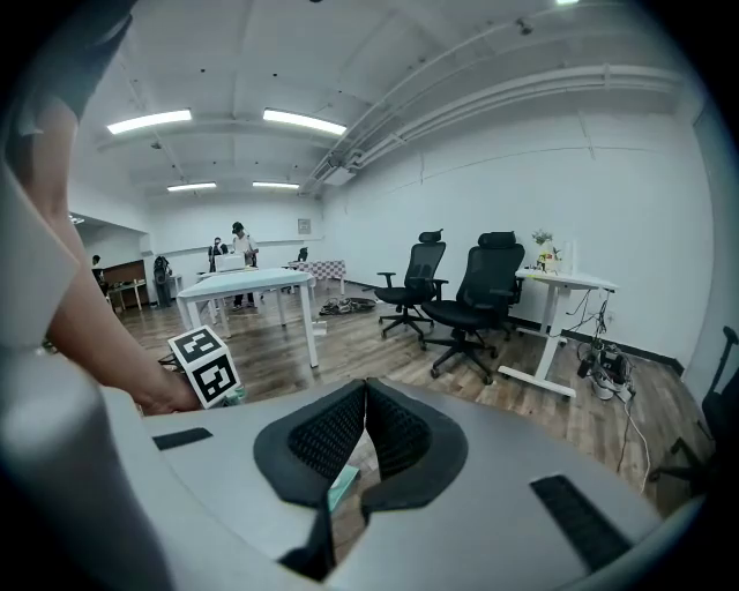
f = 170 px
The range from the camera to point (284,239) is 520.0 centimetres.
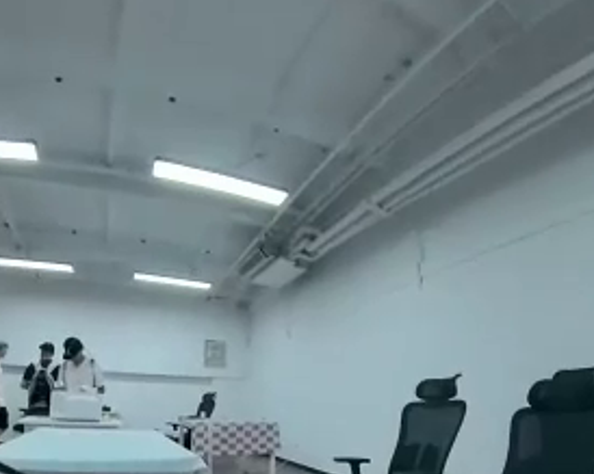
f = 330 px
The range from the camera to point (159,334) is 538.2 centimetres.
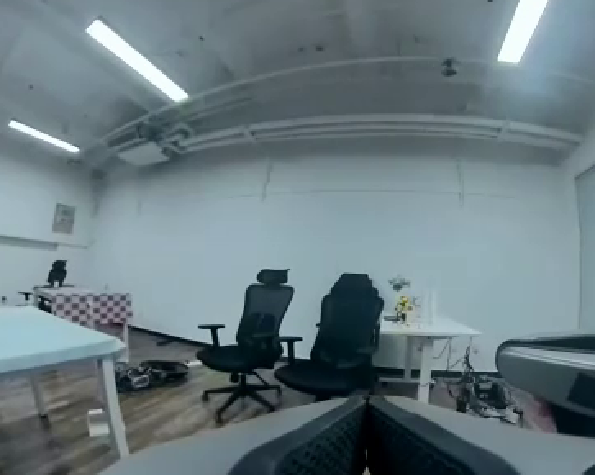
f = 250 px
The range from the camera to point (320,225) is 300.0 centimetres.
